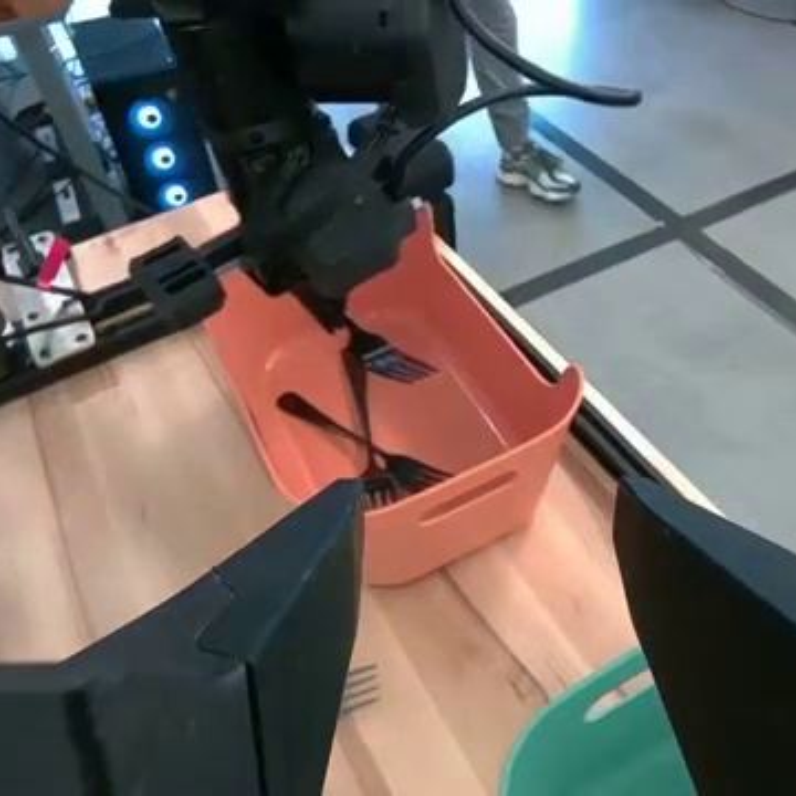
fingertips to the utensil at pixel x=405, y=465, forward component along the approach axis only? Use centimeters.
36.7
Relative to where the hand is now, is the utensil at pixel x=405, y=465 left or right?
left
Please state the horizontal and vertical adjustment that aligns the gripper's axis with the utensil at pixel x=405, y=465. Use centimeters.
left: 3.4 / down: 17.4
